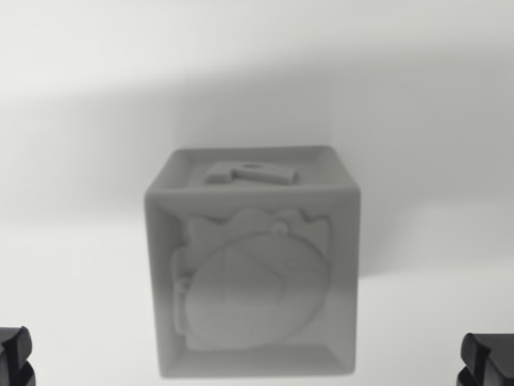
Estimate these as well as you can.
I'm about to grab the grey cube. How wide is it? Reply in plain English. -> It's about 0.054 m across.
